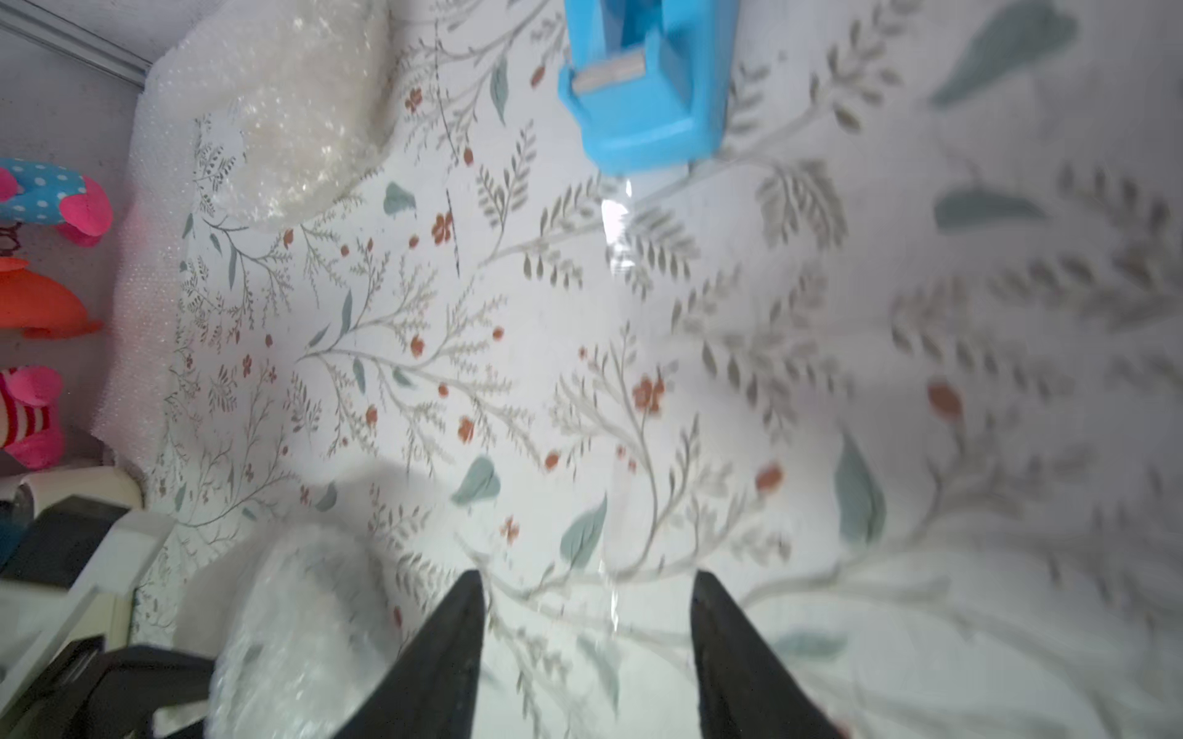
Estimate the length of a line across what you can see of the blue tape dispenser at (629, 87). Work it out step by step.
Physical span ≈ 5.8 cm
Endpoints: (559, 87), (727, 87)
Span in the image = 727 − 559 = 168 px
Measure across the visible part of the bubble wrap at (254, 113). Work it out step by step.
Physical span ≈ 13.4 cm
Endpoints: (167, 113), (392, 113)
Span in the image = 392 − 167 = 225 px
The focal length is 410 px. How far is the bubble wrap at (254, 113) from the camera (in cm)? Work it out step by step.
Depth = focal length × physical span / span in the image = 410 × 13.4 / 225 = 24.4 cm
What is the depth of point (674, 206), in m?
0.156
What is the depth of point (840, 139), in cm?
12.9
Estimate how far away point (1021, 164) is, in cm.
10.8
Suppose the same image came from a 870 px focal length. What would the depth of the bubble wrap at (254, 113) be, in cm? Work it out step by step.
Depth = focal length × physical span / span in the image = 870 × 13.4 / 225 = 51.8 cm
